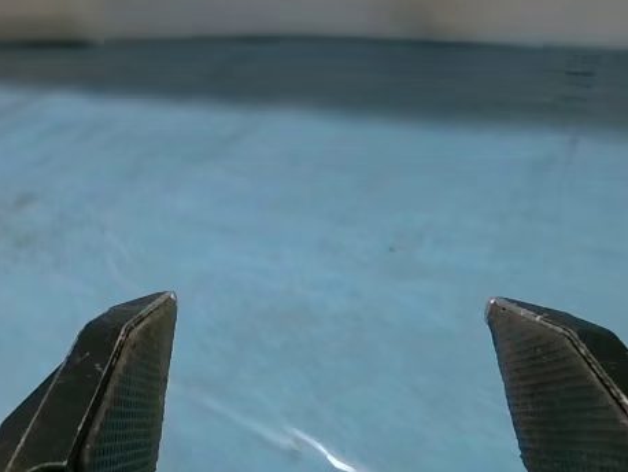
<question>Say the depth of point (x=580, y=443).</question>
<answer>3.0 inches.</answer>
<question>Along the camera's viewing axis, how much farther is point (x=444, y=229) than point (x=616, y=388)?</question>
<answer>7.8 inches.</answer>
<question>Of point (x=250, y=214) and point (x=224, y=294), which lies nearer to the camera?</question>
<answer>Point (x=224, y=294).</answer>
